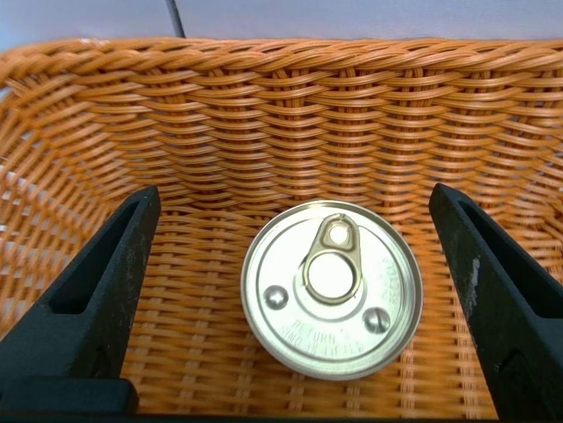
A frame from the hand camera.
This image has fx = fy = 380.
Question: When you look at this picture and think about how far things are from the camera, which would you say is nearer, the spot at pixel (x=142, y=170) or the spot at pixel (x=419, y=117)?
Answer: spot at pixel (x=419, y=117)

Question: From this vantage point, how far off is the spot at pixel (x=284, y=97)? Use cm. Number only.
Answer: 15.5

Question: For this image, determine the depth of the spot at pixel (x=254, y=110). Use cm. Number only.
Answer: 16.3

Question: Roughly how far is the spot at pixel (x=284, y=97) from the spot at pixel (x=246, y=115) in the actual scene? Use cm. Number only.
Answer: 1.9

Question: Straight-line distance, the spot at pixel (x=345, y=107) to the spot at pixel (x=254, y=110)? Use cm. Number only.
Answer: 3.8

